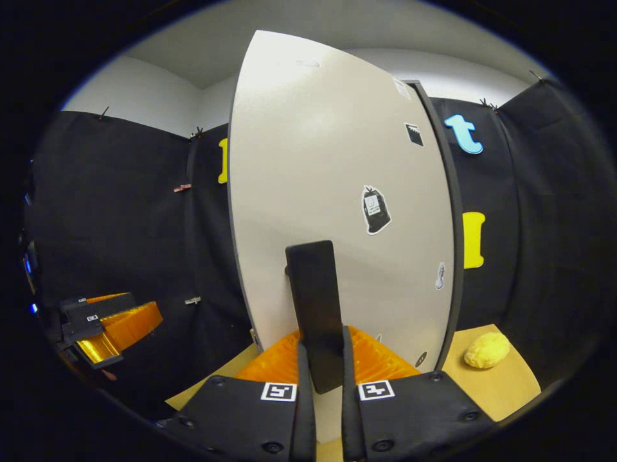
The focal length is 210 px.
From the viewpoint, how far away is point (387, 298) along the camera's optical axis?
190mm

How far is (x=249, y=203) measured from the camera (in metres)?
0.122

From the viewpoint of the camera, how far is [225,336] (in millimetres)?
884

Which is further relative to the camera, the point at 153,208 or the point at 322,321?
the point at 153,208

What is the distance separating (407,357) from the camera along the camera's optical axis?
217mm

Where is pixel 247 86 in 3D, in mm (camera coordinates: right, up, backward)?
(-50, 128, -119)

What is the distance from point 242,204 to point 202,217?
35.07 inches

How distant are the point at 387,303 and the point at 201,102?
140.9cm

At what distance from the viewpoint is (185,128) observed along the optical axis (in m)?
0.896

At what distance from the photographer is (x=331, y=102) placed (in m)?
0.164

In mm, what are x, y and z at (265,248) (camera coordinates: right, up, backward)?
(-27, -12, -126)

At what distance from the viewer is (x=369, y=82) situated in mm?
199

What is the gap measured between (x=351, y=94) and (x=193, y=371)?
1571 mm

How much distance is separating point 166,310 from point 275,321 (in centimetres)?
112.5

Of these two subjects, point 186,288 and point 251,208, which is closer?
point 251,208

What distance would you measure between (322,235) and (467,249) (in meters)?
0.952

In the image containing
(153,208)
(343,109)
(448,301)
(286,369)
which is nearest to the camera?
(286,369)

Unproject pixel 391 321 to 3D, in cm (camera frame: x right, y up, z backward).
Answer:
(8.9, -11.2, -19.4)

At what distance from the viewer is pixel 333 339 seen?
121 mm

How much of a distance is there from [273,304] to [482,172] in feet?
3.542

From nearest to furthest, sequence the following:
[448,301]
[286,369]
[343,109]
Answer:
[286,369] < [343,109] < [448,301]

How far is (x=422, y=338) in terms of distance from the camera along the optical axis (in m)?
0.241

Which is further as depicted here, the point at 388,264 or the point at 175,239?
the point at 175,239
